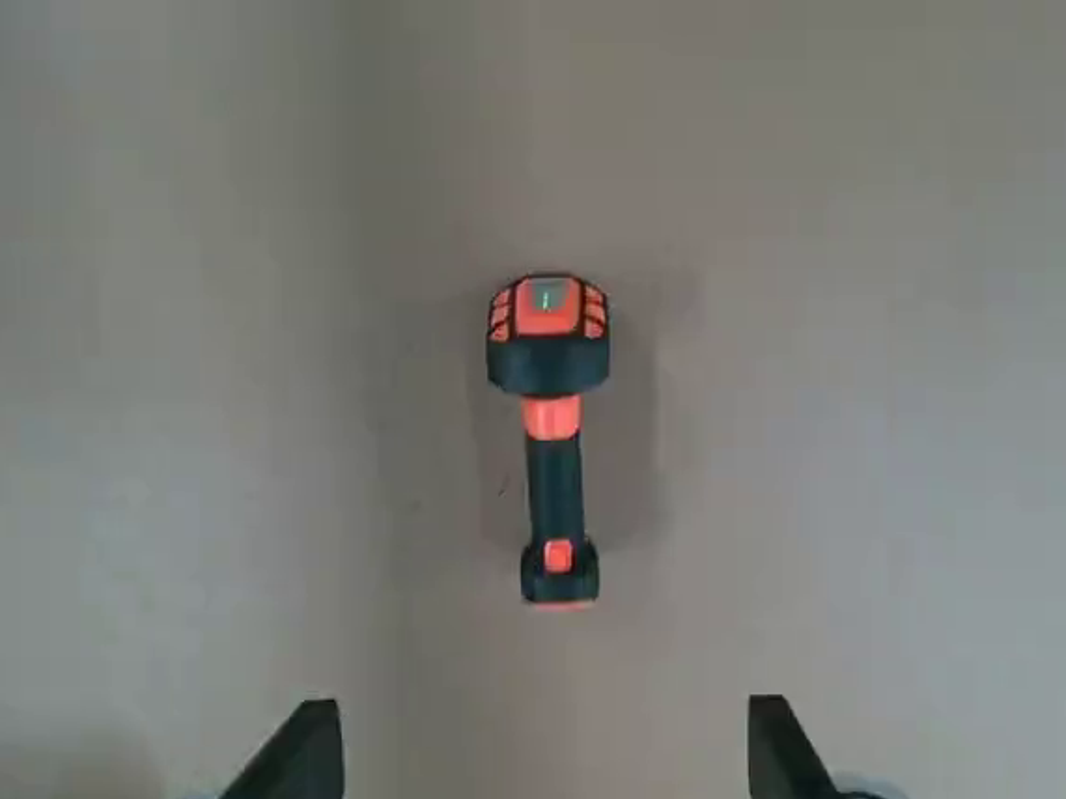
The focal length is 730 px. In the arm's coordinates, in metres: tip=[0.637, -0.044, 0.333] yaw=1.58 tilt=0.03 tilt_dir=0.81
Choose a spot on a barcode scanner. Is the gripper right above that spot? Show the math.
Barcode scanner: at (547, 443)
Spot straight below the gripper: (566, 484)
Error right in the image ≈ -0.011 m
Error up in the image ≈ 0.024 m
Image right, in the arm's axes = (cos(yaw), sin(yaw)) = (cos(1.58), sin(1.58)) = (-0.009, 1.000)
Image up, in the arm's axes = (-sin(yaw), cos(yaw)) = (-1.000, -0.009)
Move = error right * image right + error up * image up = -0.011 * (-0.009, 1.000) + 0.024 * (-1.000, -0.009) = (-0.024, -0.011) m
New position = tip + move = (0.637, -0.044) + (-0.024, -0.011) = (0.613, -0.055) m
Distance to move = sqrt((-0.024)^2 + (-0.011)^2) = 0.026 m
Lined up (within 0.02 m)? 0.026 >= 0.02, so no
